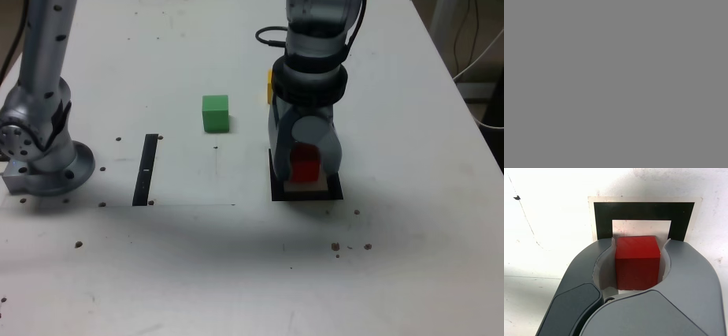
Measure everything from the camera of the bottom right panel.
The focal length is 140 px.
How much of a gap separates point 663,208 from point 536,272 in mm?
191

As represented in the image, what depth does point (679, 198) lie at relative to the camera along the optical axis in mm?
128

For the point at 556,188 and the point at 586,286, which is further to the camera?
the point at 556,188

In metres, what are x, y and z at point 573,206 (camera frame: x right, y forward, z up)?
(-0.043, 0.140, 0.047)

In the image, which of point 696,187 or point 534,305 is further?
point 534,305

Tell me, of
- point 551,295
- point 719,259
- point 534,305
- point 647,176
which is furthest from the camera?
point 534,305

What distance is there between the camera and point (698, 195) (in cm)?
12.5

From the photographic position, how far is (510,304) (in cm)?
25.4

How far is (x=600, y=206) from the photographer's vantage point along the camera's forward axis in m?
0.138

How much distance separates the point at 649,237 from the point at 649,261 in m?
0.039

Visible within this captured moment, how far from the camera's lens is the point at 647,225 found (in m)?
0.145

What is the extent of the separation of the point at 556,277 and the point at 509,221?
92mm

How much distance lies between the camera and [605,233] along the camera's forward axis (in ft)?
0.506

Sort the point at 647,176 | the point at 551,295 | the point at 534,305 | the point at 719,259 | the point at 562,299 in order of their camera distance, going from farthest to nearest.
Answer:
the point at 534,305, the point at 551,295, the point at 719,259, the point at 647,176, the point at 562,299

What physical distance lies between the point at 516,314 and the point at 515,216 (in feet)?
0.731

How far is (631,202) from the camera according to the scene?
0.438ft

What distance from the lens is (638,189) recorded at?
4.98 inches

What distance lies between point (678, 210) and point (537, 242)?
16.6 centimetres

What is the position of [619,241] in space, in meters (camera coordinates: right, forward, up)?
(0.005, 0.143, 0.011)

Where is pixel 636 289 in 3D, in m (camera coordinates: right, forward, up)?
(0.021, 0.133, -0.037)

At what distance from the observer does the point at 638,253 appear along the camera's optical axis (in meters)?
0.123

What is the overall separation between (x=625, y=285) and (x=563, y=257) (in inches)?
3.71

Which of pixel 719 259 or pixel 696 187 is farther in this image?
pixel 719 259
